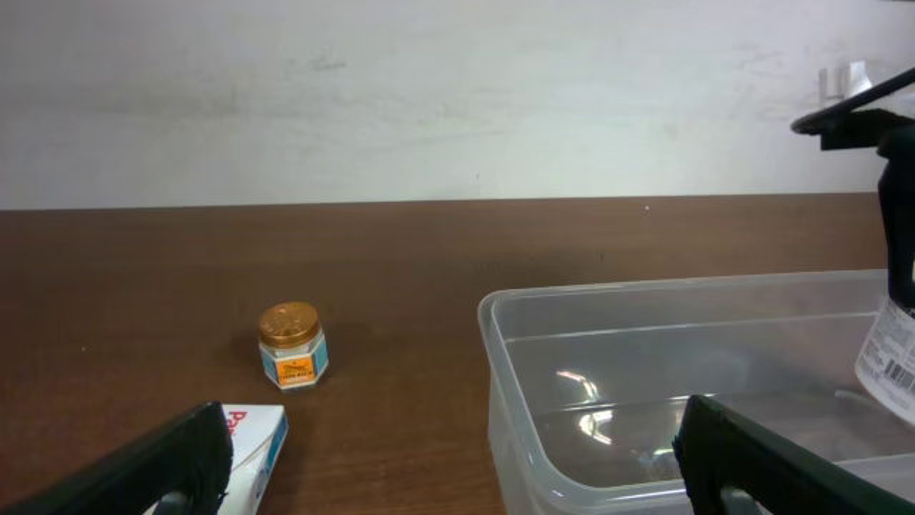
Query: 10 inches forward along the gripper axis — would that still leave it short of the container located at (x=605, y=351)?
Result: Nope.
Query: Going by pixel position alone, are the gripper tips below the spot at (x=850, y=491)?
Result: Nope.
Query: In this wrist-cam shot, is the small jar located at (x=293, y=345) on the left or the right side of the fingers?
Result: The answer is left.
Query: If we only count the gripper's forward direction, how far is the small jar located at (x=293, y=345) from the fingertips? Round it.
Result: Something like 18 centimetres.
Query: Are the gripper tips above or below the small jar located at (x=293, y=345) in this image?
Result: The gripper tips appear below the small jar located at (x=293, y=345) in the image.
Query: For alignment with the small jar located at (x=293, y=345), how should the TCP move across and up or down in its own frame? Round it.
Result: It's 11 centimetres to the left and 11 centimetres down in the gripper's frame.
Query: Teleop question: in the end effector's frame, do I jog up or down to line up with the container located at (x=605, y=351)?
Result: The gripper should go down.
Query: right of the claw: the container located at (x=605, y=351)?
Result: Yep.
